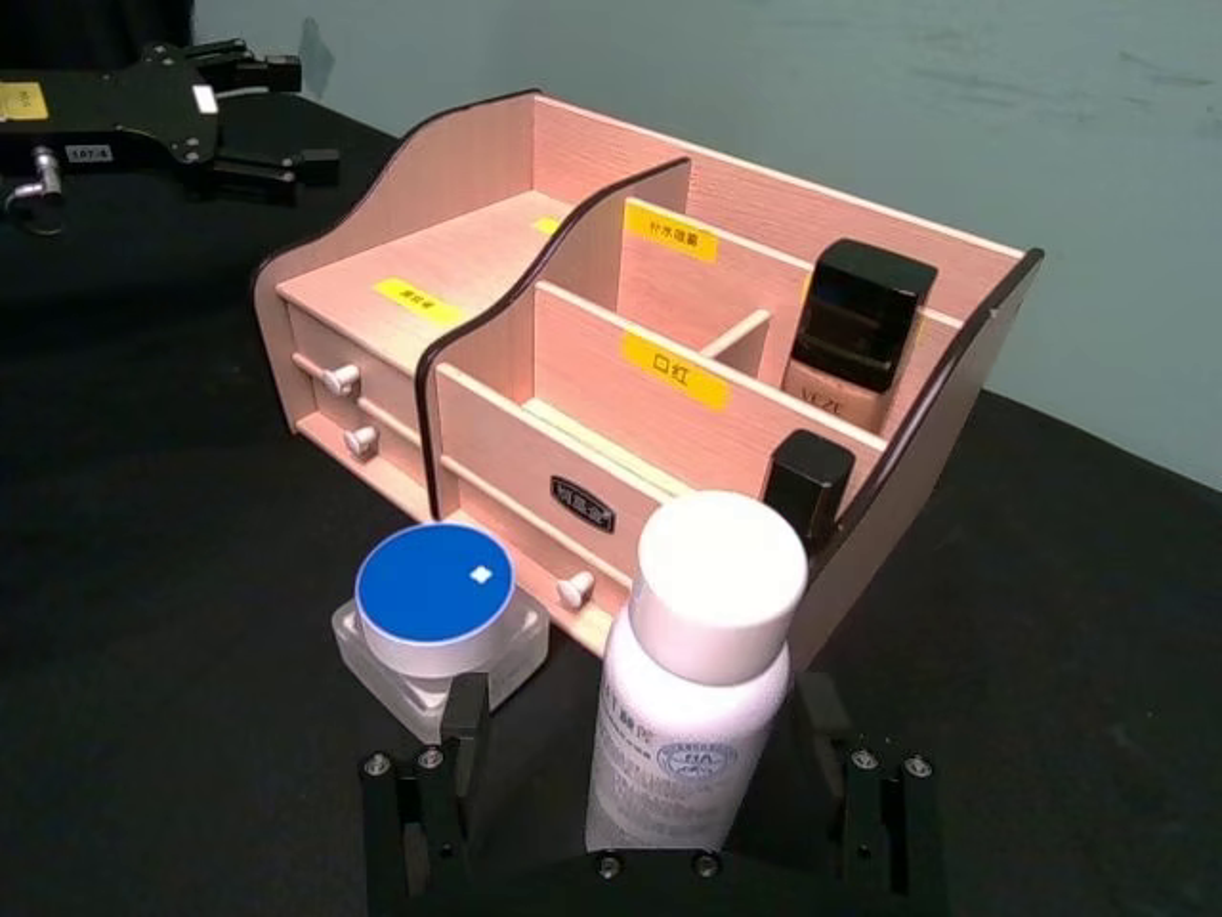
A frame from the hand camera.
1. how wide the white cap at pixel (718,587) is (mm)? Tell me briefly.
The white cap at pixel (718,587) is approximately 33 mm in width.
